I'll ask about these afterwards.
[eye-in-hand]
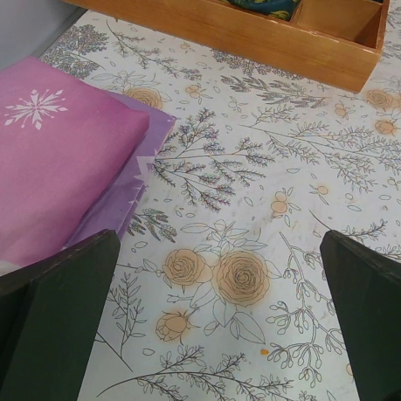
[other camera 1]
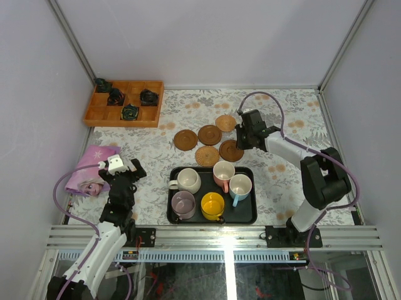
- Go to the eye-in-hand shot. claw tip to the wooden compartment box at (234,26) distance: 0.259 metres
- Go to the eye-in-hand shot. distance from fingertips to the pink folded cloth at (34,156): 0.140 metres
